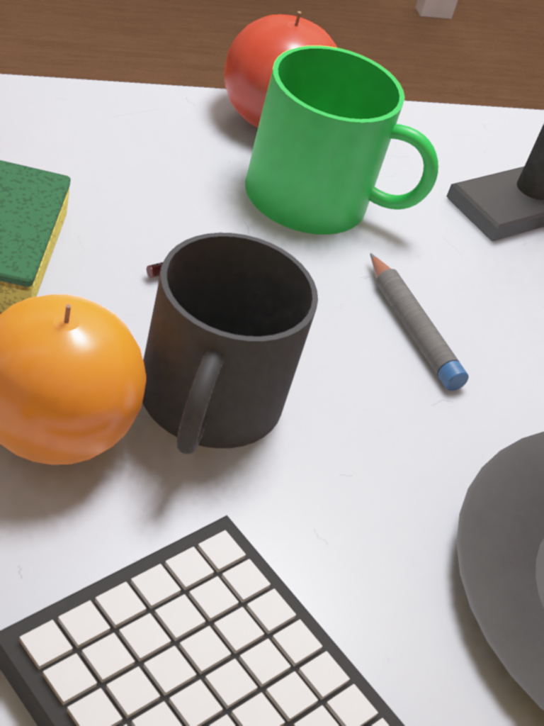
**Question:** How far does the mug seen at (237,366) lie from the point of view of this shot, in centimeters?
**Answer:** 56.4 centimeters

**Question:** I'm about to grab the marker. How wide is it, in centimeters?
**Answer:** 1.5 centimeters

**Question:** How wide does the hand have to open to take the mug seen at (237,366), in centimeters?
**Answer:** 7.8 centimeters

